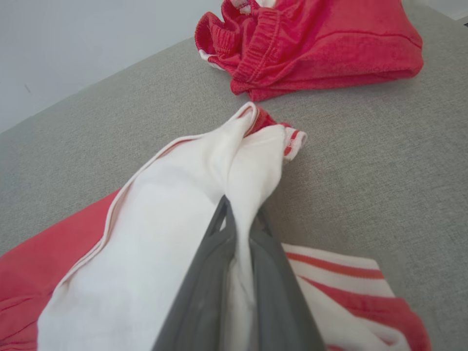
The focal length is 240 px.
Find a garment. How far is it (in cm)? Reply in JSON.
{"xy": [309, 44], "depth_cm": 17.5}
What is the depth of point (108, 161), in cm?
23.4
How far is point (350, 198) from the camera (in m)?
0.153
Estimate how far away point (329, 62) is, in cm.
16.6
